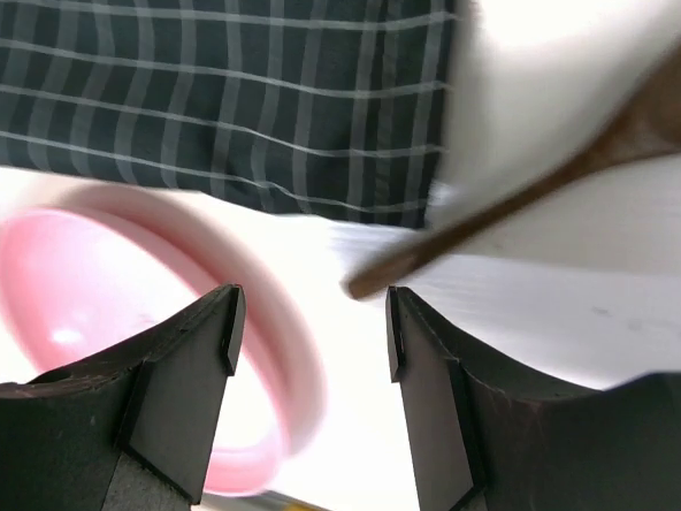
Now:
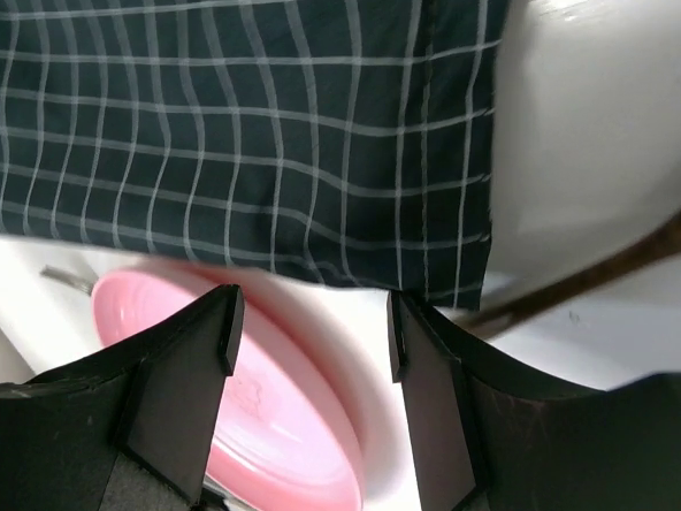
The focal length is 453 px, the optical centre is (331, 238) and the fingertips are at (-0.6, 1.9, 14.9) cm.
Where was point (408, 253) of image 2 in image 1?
[361, 164]
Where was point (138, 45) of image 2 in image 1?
out of view
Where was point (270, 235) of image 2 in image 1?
[212, 152]
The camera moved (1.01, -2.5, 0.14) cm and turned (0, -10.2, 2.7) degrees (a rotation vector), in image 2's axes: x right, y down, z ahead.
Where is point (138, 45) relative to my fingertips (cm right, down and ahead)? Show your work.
In image 1: out of view, so can't triangulate
Depth: about 15.7 cm
Right of the camera: about -6.8 cm
Down from the camera: about -6.8 cm
From the fingertips = (right, down, depth) - fingertips = (-6.8, -6.8, 15.7) - (-0.6, 1.9, 14.9) = (-6.2, -8.7, 0.8) cm
Between the fingers? no
